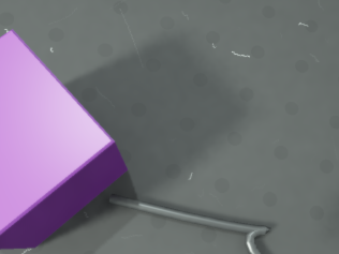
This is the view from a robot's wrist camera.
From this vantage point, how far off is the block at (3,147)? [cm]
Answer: about 15.3 cm
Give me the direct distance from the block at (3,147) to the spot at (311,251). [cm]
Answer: about 16.3 cm
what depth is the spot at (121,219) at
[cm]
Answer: about 20.6 cm
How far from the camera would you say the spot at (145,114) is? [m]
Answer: about 0.224 m
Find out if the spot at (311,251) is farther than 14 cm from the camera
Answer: yep
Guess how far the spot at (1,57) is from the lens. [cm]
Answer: about 16.4 cm
